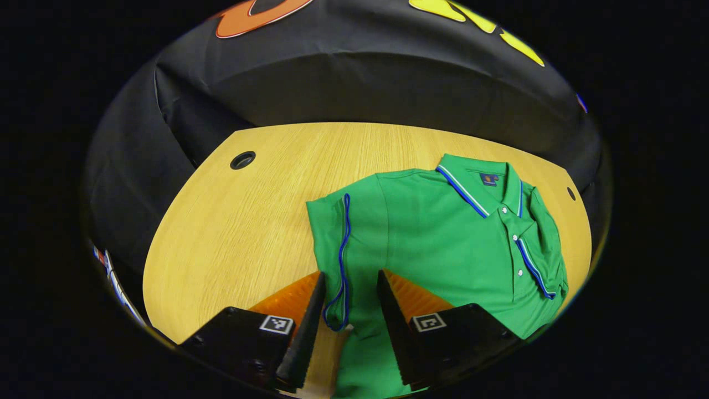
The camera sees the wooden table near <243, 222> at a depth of 7.3 inches.
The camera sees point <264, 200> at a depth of 8.1 inches.
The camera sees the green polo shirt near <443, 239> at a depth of 6.2 inches.
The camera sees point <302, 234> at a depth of 6.9 inches.
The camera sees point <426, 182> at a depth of 8.2 inches.
